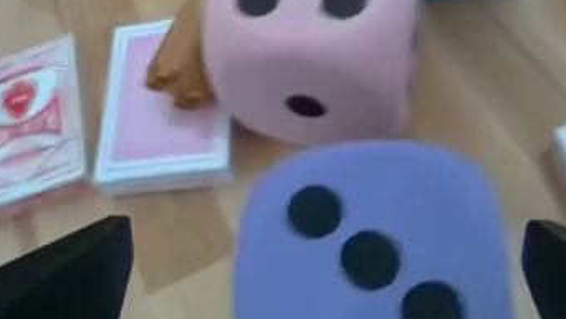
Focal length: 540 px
purple die position in the image: (371, 280)
